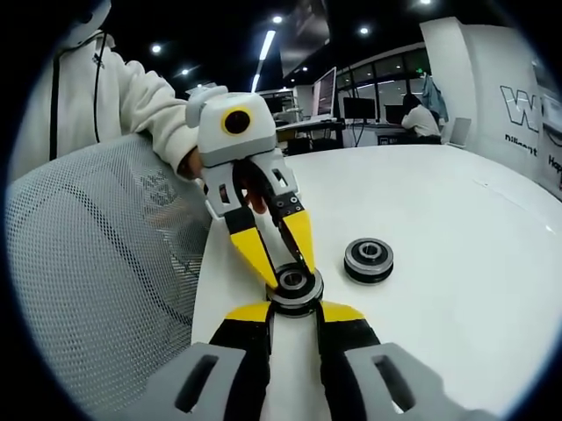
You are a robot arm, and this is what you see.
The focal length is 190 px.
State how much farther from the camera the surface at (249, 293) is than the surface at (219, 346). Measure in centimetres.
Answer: 8.5cm
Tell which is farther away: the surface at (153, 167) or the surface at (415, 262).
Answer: the surface at (153, 167)
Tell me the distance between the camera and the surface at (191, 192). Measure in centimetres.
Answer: 28.9cm
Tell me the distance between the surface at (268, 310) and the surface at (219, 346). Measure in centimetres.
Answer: 3.9cm
